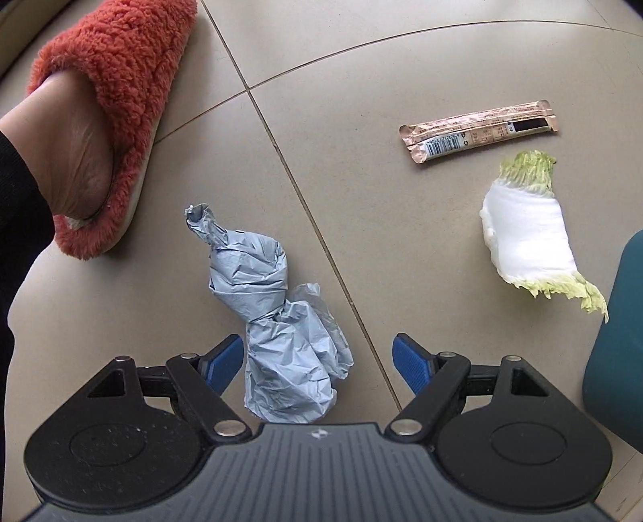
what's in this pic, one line A two-jawed gripper above a tiled floor with a few bits of litter on it and someone's slippered foot nearby.
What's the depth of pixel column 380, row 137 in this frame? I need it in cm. Roughly 20.1 cm.
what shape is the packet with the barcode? long, thin stick
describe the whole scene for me A black and grey gripper with blue-tipped jaws is held over a beige tiled floor, with a crumpled silvery wrapper, a slim printed packet and a cabbage leaf lying on it. A foot in a fluffy reddish slipper is at the upper left, and part of a teal object shows at the right edge.
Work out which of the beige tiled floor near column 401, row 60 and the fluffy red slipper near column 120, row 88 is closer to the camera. It looks like the fluffy red slipper is nearer.
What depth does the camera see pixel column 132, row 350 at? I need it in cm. 23.0 cm.
